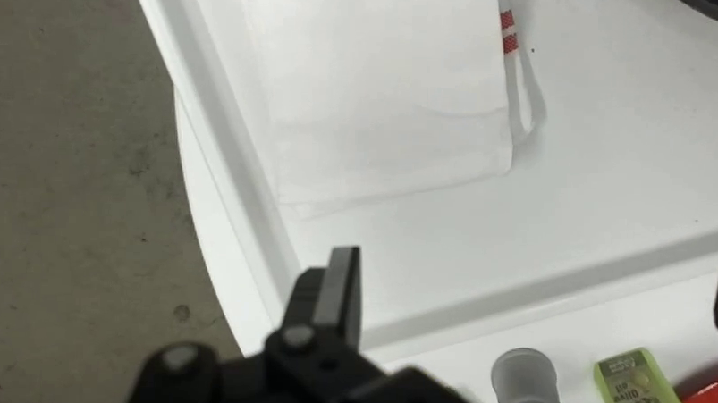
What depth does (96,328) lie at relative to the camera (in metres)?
1.310

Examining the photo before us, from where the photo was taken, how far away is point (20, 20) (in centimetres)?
115.1

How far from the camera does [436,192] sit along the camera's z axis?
1.410 feet

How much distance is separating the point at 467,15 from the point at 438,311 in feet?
0.653

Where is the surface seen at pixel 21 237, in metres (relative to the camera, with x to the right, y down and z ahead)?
(-0.620, 0.066, 1.269)

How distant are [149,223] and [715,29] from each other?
1.052 meters

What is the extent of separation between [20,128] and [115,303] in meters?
0.360

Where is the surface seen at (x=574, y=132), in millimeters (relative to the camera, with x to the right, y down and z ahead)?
(137, -44, 406)

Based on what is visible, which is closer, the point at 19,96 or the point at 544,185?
the point at 544,185

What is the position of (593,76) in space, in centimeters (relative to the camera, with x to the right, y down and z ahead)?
(14.5, -7.7, 39.4)

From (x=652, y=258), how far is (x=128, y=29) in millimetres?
976

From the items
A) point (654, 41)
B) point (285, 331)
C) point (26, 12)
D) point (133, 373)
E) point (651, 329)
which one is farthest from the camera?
point (133, 373)

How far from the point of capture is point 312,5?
1.242 feet

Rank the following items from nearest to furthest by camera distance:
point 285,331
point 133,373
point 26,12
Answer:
point 285,331, point 26,12, point 133,373

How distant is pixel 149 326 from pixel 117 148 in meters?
0.349

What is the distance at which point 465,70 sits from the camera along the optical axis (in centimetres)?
37.9

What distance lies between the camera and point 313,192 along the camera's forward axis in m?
0.415

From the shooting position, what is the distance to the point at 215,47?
1.388 feet

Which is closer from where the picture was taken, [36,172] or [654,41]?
[654,41]

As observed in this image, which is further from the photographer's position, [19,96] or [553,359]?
[19,96]

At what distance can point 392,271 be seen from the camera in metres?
0.448

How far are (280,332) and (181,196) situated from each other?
113.2cm

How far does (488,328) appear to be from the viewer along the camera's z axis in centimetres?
42.9
